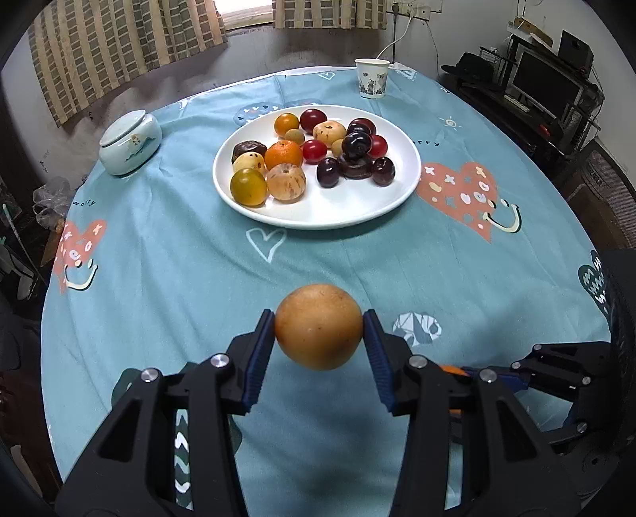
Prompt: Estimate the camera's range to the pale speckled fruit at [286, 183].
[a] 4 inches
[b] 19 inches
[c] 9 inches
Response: c

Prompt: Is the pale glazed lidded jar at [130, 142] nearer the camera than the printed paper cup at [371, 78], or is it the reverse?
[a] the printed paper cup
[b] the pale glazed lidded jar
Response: b

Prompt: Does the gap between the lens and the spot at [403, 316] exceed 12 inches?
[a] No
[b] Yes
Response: a

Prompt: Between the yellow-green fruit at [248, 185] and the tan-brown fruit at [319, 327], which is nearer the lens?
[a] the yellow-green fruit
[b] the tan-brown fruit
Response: b

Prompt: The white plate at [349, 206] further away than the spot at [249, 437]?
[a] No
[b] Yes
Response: b

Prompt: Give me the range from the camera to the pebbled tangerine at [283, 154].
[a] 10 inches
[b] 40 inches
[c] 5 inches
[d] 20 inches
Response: a

